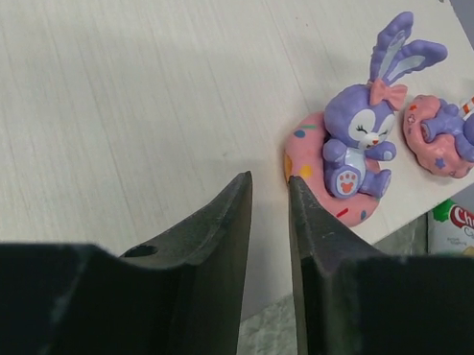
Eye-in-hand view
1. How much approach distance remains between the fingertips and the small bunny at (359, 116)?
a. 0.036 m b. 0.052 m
a
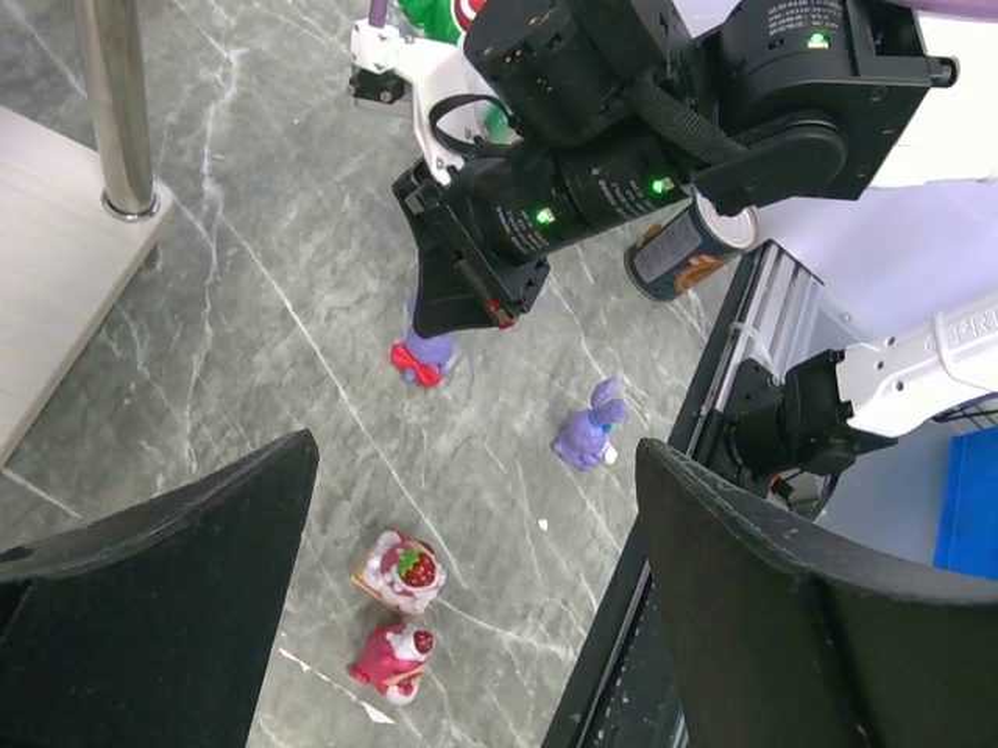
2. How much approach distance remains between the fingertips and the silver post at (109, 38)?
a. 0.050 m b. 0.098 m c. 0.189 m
c
